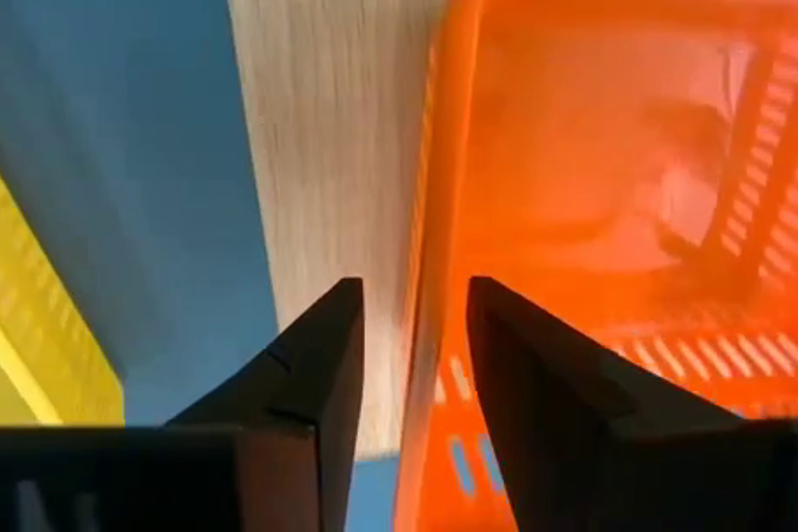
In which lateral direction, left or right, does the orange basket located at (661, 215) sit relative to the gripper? Right.
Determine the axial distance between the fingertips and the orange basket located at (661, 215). 65 mm.
